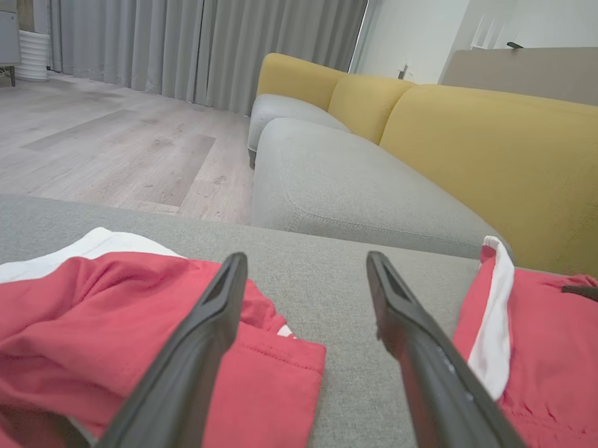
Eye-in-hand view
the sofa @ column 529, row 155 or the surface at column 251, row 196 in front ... the sofa @ column 529, row 155
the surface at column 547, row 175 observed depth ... 27 inches
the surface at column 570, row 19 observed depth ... 50 inches
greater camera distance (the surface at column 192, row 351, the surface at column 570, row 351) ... the surface at column 570, row 351
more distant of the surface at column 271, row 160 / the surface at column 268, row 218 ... the surface at column 271, row 160
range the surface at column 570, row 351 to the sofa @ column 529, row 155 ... 28 inches
